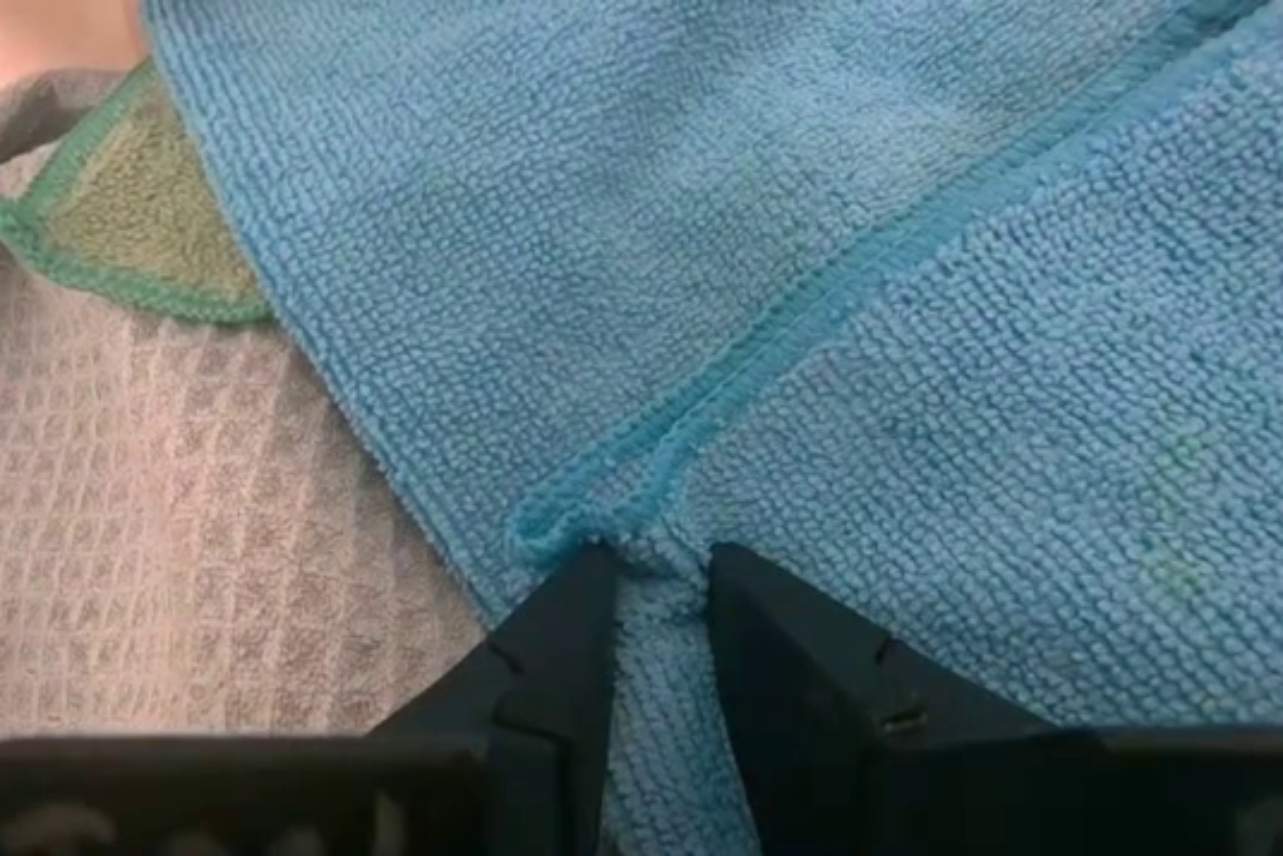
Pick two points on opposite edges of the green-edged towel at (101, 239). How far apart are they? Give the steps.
True size ≈ 3.3 cm
Endpoints: (37, 270), (213, 187)
Size in pixels = √((213 - 37)² + (270 - 187)²) = 195 px
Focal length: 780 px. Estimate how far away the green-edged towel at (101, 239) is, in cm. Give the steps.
Depth = focal length × true size / size in pixels = 780 × 3.3 / 195 = 13.2 cm
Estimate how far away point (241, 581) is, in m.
0.11
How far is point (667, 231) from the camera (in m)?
0.12
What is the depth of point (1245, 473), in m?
0.10
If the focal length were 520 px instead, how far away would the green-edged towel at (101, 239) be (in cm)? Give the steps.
Depth = focal length × true size / size in pixels = 520 × 3.3 / 195 = 8.8 cm
